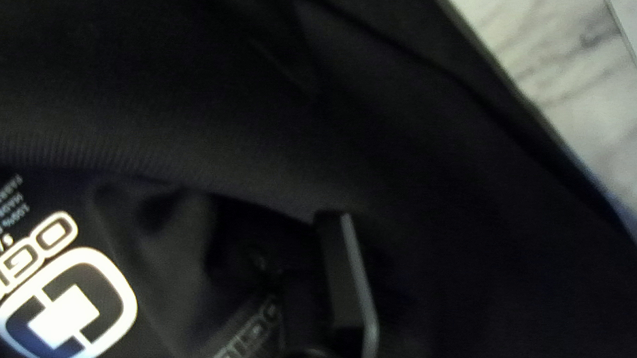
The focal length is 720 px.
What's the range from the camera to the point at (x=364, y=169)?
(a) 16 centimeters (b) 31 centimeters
a
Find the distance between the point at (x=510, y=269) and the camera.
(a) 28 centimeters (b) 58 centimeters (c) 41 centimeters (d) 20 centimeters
d
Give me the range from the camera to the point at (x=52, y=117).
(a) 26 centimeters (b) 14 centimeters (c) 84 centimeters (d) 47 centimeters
b
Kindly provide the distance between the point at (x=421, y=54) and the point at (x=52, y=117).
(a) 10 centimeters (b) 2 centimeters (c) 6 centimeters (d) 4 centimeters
a
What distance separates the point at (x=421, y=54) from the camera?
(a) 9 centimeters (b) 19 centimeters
b
